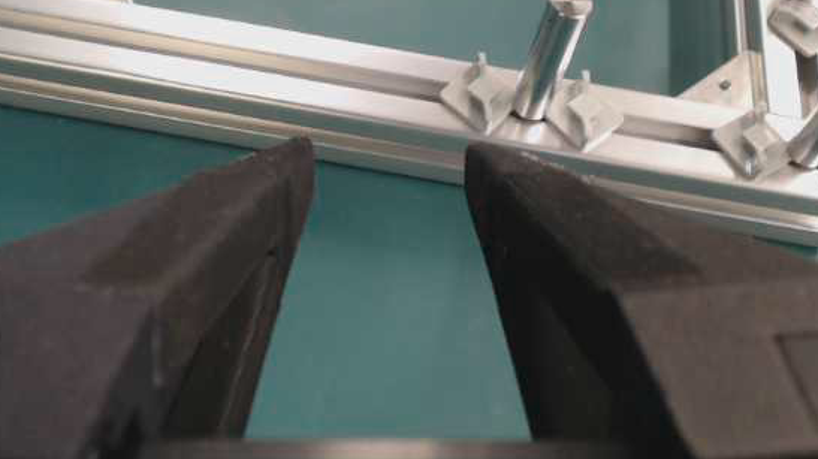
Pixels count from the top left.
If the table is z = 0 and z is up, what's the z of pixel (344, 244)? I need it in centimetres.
0.0 cm

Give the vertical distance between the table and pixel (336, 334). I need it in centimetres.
0.0 cm

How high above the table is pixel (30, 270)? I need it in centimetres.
21.7 cm

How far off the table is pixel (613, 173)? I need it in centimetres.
2.2 cm

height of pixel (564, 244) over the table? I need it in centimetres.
21.2 cm

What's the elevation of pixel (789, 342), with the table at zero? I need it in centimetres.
22.6 cm

